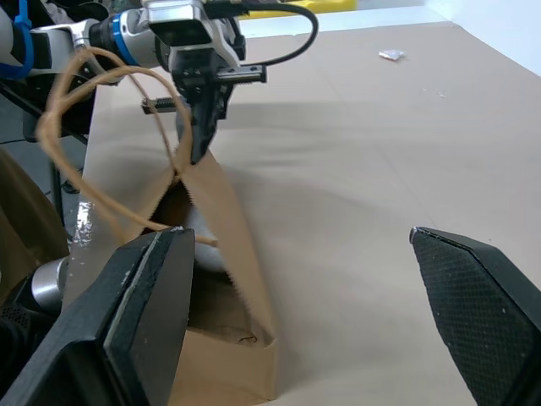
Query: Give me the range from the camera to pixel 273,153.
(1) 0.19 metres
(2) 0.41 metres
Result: 2
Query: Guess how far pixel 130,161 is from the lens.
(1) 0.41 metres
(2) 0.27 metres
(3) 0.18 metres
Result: 1
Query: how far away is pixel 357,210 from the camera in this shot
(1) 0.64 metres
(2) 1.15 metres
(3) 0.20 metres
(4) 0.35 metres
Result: 4
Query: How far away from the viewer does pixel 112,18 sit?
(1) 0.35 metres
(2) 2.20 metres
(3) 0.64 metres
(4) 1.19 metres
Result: 1
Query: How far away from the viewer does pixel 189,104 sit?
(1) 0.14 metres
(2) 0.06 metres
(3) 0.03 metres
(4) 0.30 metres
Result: 4
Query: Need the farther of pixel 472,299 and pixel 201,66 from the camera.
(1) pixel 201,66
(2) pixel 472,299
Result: 1
